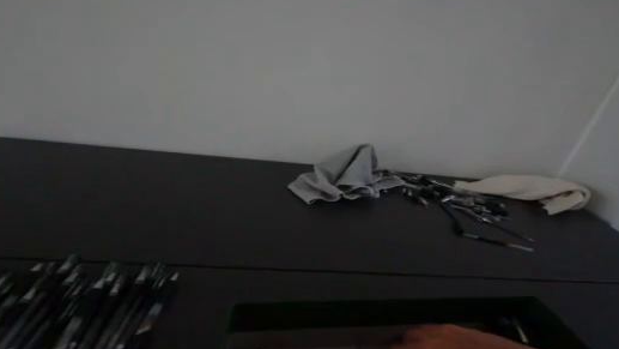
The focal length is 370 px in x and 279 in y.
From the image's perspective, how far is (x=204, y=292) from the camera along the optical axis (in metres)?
0.43

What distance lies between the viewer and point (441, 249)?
1.839ft

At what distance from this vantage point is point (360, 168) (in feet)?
2.37

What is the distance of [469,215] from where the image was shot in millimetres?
655

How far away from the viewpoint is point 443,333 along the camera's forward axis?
267 mm

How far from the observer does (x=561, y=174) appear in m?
0.86

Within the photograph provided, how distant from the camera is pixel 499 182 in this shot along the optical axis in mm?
812

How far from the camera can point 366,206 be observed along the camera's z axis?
66.1 cm

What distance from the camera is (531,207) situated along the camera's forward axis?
739 mm

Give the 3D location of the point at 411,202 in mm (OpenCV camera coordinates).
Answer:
(195, 69, 687)
